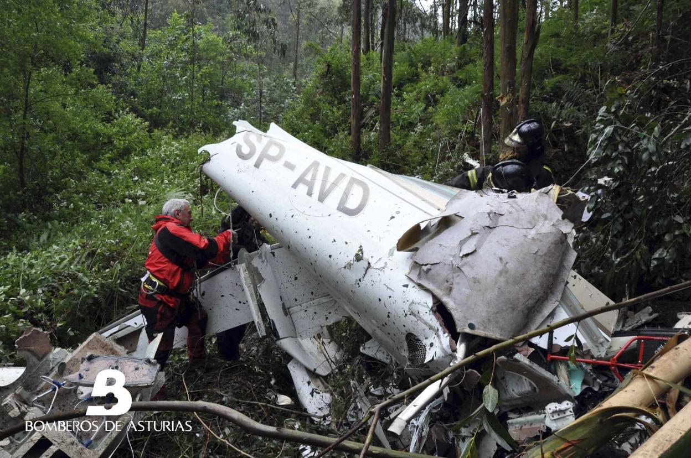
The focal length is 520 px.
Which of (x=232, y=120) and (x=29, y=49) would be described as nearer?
(x=29, y=49)

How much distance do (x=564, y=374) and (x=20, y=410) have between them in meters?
2.88

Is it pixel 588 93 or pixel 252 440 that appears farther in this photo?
pixel 588 93

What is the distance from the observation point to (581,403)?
95.8 inches

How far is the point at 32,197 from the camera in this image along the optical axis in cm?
823

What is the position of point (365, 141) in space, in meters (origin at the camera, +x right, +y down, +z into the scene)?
(0.35, -1.52, 8.95)

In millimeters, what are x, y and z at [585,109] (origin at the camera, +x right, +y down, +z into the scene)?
(3047, -1522, 6547)

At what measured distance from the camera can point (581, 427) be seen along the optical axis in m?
1.75

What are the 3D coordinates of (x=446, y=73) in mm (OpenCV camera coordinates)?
(2137, -3284, 10906)

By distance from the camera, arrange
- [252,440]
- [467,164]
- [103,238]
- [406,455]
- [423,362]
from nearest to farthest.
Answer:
[406,455]
[423,362]
[252,440]
[103,238]
[467,164]

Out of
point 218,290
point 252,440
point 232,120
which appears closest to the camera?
point 252,440

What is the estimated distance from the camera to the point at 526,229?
8.80 ft

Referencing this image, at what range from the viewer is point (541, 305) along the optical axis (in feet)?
8.35

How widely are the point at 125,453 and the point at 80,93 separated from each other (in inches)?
316

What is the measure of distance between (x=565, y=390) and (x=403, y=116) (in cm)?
803

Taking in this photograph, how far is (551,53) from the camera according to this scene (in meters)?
7.48

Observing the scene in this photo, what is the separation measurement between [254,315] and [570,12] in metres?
8.07

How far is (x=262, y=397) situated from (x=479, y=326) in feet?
6.21

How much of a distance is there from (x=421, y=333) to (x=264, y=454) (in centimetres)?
119

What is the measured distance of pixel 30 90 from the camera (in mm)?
8031

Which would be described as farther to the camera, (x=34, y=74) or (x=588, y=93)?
(x=34, y=74)

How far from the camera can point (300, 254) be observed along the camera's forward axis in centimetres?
360

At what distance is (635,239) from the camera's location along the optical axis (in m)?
3.62
